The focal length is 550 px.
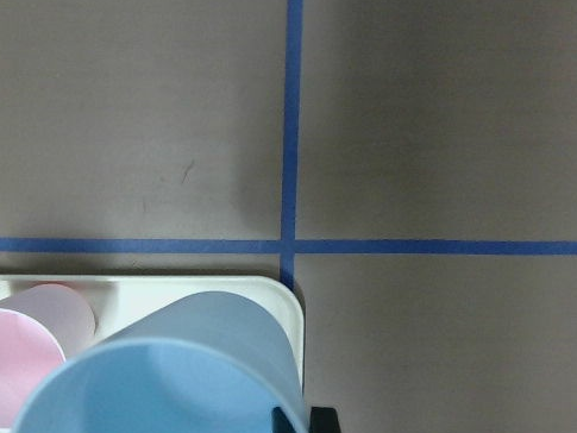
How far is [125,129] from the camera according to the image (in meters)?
0.367

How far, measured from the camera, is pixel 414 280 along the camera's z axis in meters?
0.392

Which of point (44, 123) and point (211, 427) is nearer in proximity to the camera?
point (211, 427)

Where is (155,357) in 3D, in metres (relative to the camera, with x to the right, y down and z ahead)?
(-0.051, 0.054, 0.207)

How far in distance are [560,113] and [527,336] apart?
6.20 inches

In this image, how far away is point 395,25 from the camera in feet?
1.186

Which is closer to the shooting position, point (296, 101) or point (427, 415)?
point (296, 101)

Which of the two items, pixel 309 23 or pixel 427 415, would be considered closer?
pixel 309 23

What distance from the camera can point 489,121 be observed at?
37.5 centimetres

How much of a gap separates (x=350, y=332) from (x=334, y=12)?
21.8 centimetres

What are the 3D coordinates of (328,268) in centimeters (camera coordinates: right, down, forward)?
(2.8, 3.7, 38.9)

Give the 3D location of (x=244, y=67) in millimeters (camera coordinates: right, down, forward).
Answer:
(-29, -97, 363)

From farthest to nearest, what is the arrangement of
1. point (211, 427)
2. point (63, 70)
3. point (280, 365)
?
point (63, 70) > point (211, 427) > point (280, 365)

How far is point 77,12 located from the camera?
35.3cm

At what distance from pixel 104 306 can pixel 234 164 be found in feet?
0.450

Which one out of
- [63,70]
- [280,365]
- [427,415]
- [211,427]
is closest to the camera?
[280,365]

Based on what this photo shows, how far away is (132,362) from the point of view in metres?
0.200

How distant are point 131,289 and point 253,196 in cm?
10.9

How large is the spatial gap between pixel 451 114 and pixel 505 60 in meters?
0.047

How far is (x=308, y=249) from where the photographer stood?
0.386 meters

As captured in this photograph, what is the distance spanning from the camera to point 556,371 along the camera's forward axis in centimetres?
40.9

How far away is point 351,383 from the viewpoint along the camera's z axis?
405mm

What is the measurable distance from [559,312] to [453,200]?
115mm
